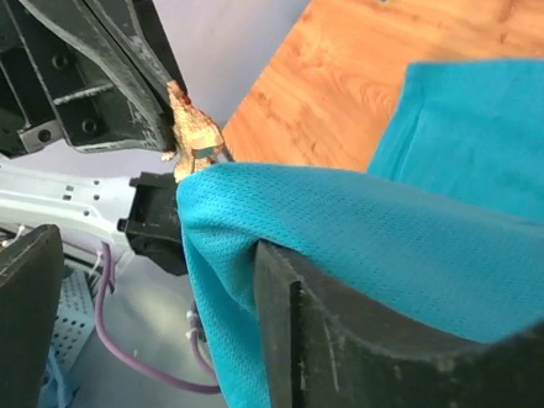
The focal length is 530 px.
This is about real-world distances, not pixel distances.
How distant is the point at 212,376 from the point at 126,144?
412 millimetres

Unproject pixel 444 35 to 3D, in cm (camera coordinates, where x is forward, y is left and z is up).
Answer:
(50.5, -15.3, 15.4)

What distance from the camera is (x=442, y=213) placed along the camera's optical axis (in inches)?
6.29

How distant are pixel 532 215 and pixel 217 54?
1.735 feet

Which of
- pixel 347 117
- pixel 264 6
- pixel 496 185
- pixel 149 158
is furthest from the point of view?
pixel 149 158

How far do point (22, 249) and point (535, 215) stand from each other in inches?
13.24

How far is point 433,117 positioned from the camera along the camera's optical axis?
470 mm

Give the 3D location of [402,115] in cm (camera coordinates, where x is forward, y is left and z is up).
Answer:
(49.7, -11.4, 8.0)

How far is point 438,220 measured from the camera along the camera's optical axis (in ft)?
0.51

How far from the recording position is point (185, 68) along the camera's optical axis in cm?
77.2

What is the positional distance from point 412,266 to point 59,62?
158 mm

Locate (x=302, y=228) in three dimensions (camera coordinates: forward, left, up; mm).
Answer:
(128, -7, -6)

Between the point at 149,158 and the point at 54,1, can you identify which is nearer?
the point at 54,1

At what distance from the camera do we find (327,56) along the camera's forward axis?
2.098 ft

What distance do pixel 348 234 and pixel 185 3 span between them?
2.209 feet

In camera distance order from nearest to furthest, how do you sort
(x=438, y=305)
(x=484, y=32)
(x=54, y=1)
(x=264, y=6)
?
(x=438, y=305) < (x=54, y=1) < (x=484, y=32) < (x=264, y=6)

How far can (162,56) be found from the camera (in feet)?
0.76

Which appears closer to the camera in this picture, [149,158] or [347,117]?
[347,117]

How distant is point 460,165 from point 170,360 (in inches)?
15.59

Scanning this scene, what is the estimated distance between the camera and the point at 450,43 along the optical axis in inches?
19.47

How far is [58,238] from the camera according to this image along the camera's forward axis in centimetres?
13.3

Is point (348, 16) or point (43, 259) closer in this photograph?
point (43, 259)

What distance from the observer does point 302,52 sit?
0.69m
